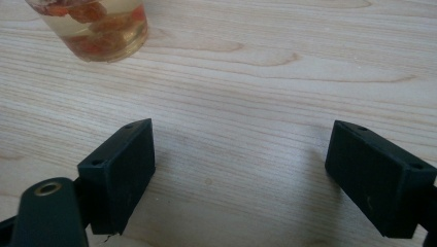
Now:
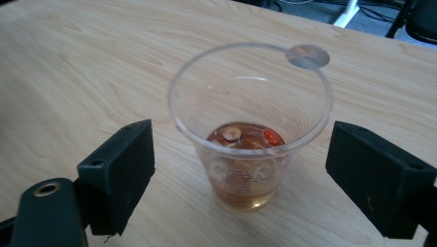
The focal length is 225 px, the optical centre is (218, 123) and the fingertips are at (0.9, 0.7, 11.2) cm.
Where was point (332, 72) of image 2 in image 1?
out of view
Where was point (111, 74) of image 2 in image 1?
out of view
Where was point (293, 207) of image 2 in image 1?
[167, 42]
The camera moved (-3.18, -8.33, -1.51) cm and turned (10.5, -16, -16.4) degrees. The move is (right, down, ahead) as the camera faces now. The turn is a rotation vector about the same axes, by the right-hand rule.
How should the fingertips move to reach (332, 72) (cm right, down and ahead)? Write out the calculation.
Match in image 1: out of view, so can't triangulate
Estimated depth ≈ 24.2 cm
Right of the camera = (x - centre x) · depth / focal length = (332 - 218) · 24.2 / 225 = 12.3 cm
Down from the camera = (y - centre y) · depth / focal length = (72 - 123) · 24.2 / 225 = -5.5 cm
Offset = (right, down, depth) - fingertips = (12.3, -5.5, 24.2) - (0.9, 0.7, 11.2) = (11.4, -6.2, 13.0) cm
Is that point where the fingertips would close? no
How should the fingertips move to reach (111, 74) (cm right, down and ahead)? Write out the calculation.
Match in image 1: out of view, so can't triangulate
Estimated depth ≈ 26.8 cm
Right of the camera = (x - centre x) · depth / focal length = (111 - 218) · 26.8 / 225 = -12.7 cm
Down from the camera = (y - centre y) · depth / focal length = (74 - 123) · 26.8 / 225 = -5.8 cm
Offset = (right, down, depth) - fingertips = (-12.7, -5.8, 26.8) - (0.9, 0.7, 11.2) = (-13.6, -6.5, 15.6) cm
Is that point where the fingertips would close? no
